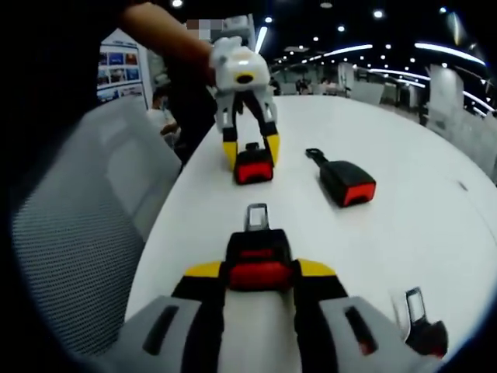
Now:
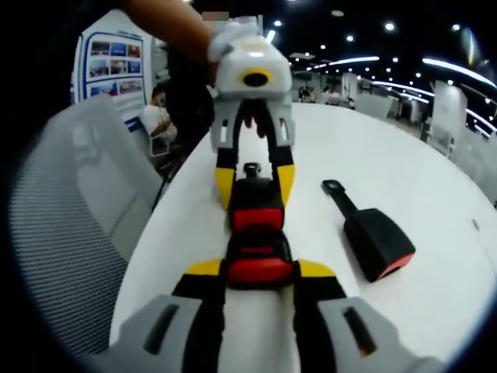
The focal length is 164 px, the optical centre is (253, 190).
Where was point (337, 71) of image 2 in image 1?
[332, 61]
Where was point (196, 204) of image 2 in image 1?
[210, 172]
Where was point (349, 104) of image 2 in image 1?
[346, 93]
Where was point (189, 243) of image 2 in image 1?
[206, 194]
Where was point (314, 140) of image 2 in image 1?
[304, 124]
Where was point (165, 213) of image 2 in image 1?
[185, 180]
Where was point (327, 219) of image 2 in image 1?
[307, 172]
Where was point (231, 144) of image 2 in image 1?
[232, 124]
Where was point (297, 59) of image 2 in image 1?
[291, 52]
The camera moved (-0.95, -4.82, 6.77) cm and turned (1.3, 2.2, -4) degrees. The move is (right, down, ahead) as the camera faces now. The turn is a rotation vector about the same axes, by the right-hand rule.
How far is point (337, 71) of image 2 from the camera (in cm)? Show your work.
Same point in image 1: (332, 61)
Lens distortion: too large to triangulate
Depth ≈ 425.6 cm
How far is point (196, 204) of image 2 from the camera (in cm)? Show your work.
Same point in image 1: (210, 172)
Lens distortion: small
Corrected for the turn = (210, 172) rotated by (-1.3, -2.2, 4) degrees = (205, 172)
Disparity in y = 172 - 204 = -32 px
Pixels from centre = 172 - 190 = -18 px
Depth = (focal length × move down - pixels from centre × move ahead) / disparity = (164 × (-4.82) - (-18) × 6.77) / (-32) = (-790.48 - (-121.86)) / (-32) = -668.62 / (-32) = 20.9 cm
